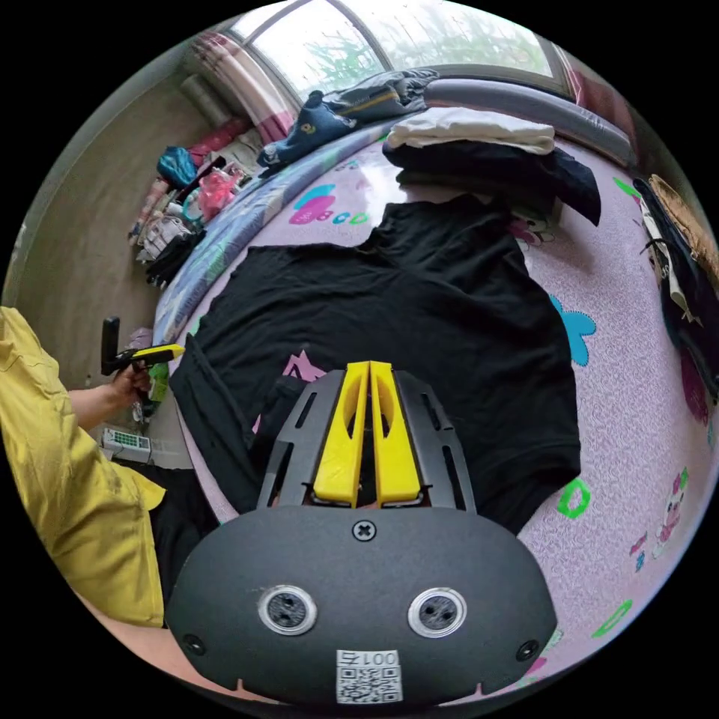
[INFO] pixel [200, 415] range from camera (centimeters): 36.2
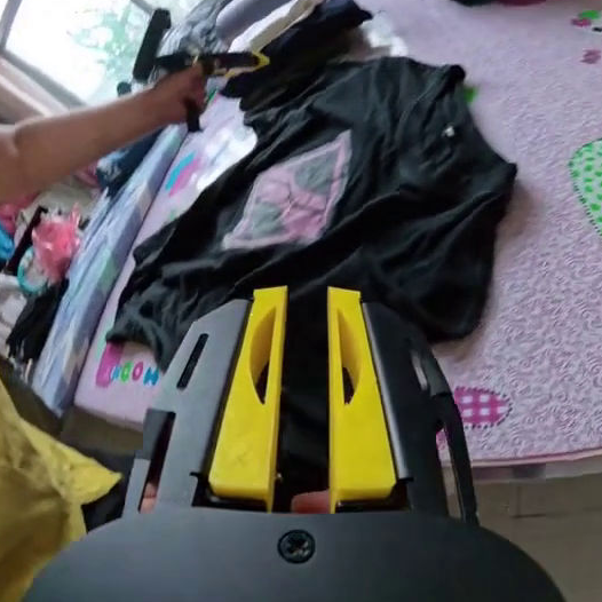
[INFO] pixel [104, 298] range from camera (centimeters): 83.5
